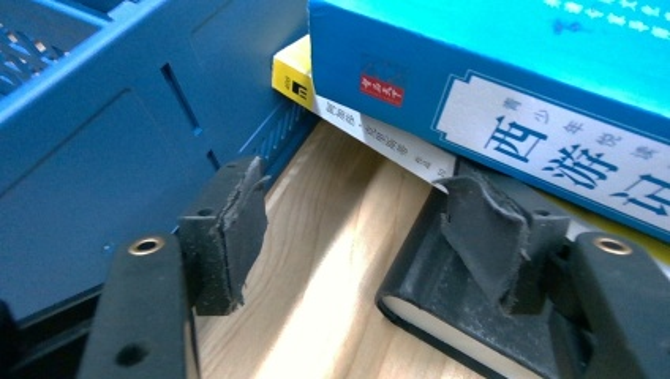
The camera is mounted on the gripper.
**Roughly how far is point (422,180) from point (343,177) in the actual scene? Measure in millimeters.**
39 millimeters

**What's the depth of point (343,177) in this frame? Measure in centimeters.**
16.8 centimeters

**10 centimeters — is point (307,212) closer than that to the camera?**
no

